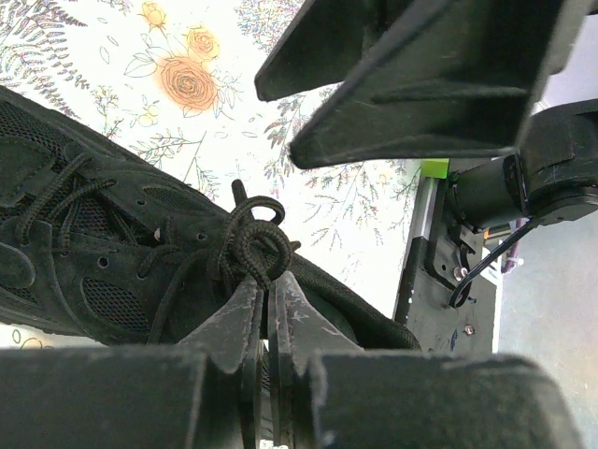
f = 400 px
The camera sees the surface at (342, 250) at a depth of 0.332 metres.
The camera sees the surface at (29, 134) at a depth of 0.155 metres.
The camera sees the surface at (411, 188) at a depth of 0.406 metres.
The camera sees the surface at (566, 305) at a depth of 0.524 metres.
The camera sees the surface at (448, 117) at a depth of 0.149 metres.
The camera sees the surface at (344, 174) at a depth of 0.356 metres.
